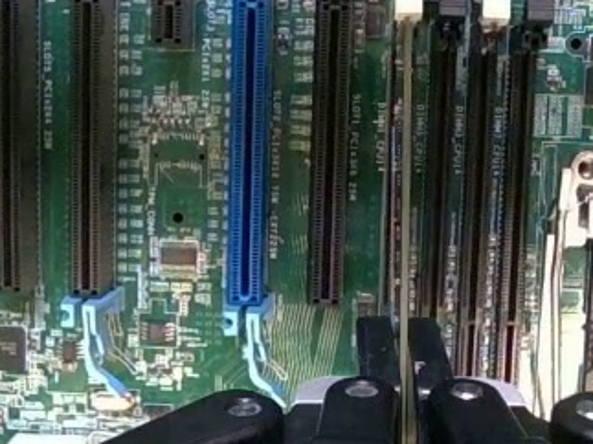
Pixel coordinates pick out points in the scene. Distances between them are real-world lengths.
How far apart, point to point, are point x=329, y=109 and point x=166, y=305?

6.9 cm

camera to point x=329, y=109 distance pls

18.3 cm

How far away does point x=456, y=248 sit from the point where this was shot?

18.8 cm

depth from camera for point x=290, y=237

19.3 cm

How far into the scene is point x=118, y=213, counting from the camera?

19.6 cm

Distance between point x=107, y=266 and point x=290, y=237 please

4.9 cm

